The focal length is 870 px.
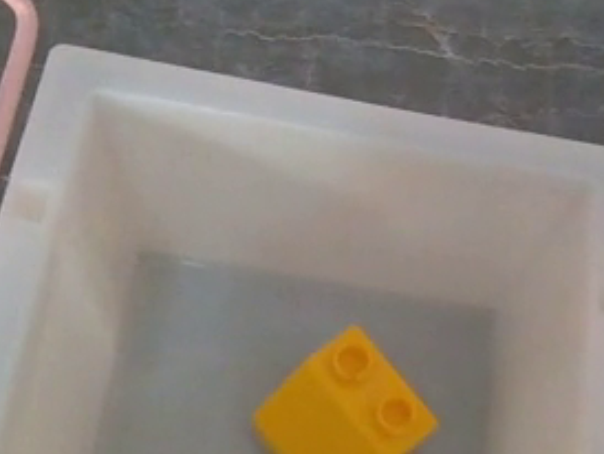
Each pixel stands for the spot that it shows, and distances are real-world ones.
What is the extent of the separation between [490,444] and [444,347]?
0.029 metres

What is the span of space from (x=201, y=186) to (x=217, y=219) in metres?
0.017

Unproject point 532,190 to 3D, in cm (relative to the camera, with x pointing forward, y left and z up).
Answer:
(17.8, -4.8, 0.8)

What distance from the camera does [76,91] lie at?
17.4 centimetres

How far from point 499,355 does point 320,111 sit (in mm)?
93

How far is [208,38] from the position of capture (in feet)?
0.910

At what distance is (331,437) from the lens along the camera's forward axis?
0.666 feet

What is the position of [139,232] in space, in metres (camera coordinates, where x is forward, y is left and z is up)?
(0.228, 0.040, -0.002)

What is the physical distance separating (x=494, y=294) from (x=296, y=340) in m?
0.055

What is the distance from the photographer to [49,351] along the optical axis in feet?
0.548

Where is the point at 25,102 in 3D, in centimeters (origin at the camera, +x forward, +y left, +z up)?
(24.8, 7.3, 3.3)

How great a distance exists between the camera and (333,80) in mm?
274

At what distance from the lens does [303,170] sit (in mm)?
187

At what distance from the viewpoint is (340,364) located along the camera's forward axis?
20.5 cm

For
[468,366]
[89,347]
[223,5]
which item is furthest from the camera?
[223,5]

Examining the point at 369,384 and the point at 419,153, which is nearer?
the point at 419,153

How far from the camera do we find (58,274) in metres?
0.169

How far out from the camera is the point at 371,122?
6.95 inches

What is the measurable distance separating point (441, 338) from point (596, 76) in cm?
11.0

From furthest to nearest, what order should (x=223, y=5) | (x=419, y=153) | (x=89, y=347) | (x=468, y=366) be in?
(x=223, y=5) → (x=468, y=366) → (x=89, y=347) → (x=419, y=153)

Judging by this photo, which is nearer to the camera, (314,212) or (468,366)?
(314,212)

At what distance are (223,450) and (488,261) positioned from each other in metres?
0.082
